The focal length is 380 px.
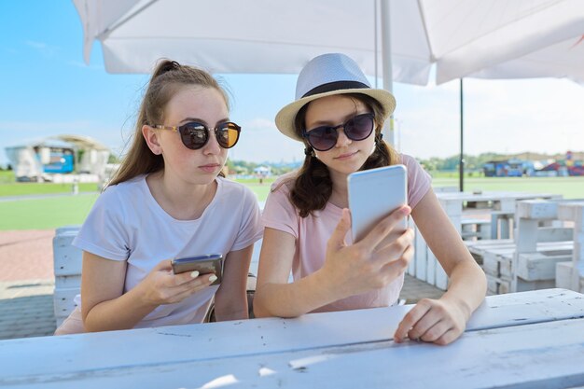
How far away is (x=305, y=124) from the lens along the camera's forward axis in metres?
1.42

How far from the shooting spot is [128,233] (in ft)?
4.36

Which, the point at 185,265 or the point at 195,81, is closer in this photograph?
the point at 185,265

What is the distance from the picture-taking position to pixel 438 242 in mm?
1357

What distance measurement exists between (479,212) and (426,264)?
3315 mm

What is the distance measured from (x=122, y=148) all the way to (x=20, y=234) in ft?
33.0

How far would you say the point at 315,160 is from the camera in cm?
157

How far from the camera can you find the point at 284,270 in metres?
1.24

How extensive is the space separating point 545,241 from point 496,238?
70.0 inches

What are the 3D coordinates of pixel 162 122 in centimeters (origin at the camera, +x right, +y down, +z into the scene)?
(-47, -26, 138)

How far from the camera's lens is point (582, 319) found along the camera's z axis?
974mm

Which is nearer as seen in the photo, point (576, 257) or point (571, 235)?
point (576, 257)

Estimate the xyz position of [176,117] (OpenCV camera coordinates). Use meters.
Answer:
(-0.41, -0.27, 1.34)

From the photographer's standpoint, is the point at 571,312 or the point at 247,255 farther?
the point at 247,255

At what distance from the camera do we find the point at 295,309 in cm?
98

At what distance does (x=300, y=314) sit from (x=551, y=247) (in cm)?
338

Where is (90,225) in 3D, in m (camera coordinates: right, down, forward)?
(-0.68, 0.10, 1.28)

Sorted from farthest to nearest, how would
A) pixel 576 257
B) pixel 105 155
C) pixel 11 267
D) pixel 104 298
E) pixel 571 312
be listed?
pixel 105 155 > pixel 11 267 > pixel 576 257 > pixel 104 298 > pixel 571 312

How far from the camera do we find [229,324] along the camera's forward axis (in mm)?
976

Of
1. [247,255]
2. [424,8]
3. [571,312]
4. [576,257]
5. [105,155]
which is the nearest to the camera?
[571,312]

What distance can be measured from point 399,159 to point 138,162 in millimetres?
1070

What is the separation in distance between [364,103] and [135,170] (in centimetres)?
93

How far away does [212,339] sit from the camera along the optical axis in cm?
88
